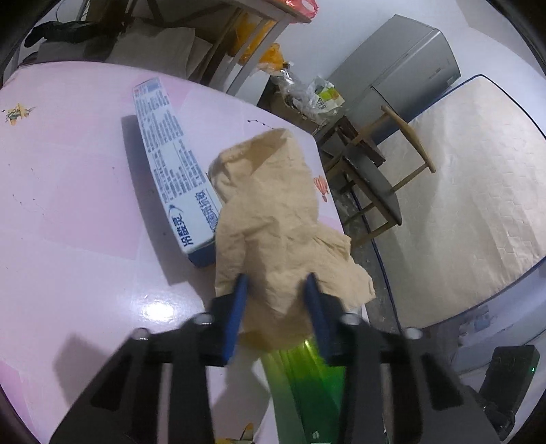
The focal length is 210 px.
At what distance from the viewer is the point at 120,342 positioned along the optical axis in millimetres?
93

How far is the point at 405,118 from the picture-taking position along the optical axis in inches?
51.86

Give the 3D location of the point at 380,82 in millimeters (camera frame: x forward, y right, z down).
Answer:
(1113, 793, -1086)

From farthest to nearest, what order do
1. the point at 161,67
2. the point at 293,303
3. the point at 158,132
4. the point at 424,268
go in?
the point at 424,268, the point at 161,67, the point at 158,132, the point at 293,303

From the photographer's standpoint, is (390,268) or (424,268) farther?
(390,268)

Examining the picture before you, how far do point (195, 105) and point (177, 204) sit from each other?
0.222m

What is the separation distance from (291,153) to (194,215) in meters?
0.073

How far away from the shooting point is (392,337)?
0.063 m

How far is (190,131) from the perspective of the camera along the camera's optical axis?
0.743ft

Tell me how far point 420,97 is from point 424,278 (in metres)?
1.440

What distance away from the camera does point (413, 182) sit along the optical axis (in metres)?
1.223

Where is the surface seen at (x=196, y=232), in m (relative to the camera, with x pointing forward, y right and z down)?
(0.118, -0.045, 0.002)

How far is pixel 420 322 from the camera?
1.016m

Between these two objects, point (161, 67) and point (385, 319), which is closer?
point (161, 67)

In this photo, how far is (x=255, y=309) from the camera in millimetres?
114

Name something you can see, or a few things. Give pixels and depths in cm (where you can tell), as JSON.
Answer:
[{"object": "mattress", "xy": [461, 191]}, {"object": "grey fridge", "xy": [406, 72], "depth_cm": 99.8}, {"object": "green bottle", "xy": [307, 383]}, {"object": "pink table", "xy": [68, 205]}, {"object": "crumpled brown paper", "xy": [273, 219], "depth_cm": 11.3}, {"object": "blue-and-white carton", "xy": [171, 164], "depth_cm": 13.0}]

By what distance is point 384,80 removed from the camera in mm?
1099

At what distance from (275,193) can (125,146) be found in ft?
0.562
